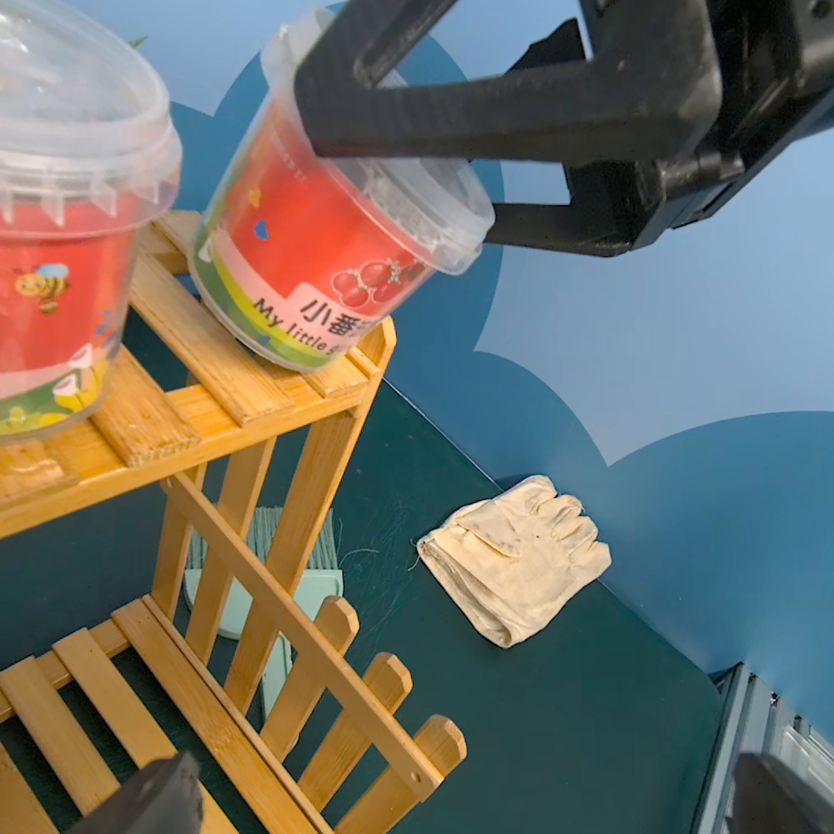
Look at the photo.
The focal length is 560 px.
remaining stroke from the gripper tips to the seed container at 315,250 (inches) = 3
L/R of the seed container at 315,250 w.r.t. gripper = left
